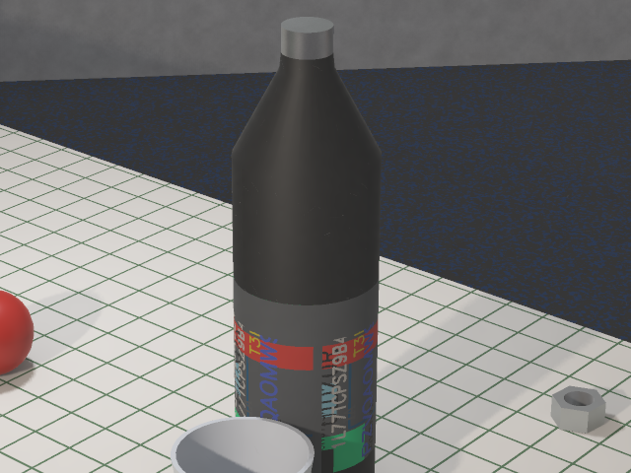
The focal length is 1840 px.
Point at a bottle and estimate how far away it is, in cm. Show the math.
Pixel: (308, 255)
Edges: (306, 17), (306, 435)
Apparent size = 435 - 17 = 418 px
Actual size: about 25.0 cm
Depth = focal length * actual size / apparent size = 1840 * 25.0 / 418 = 110.0 cm
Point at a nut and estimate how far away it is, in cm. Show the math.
Pixel: (578, 409)
Edges: (551, 405), (604, 413)
Apparent size = sqrt((604 - 551)^2 + (413 - 405)^2) = 54 px
Actual size: about 3.6 cm
Depth = focal length * actual size / apparent size = 1840 * 3.6 / 54 = 122.7 cm
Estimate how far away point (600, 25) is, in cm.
477.7
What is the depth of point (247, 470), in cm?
111.1
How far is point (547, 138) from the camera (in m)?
4.304
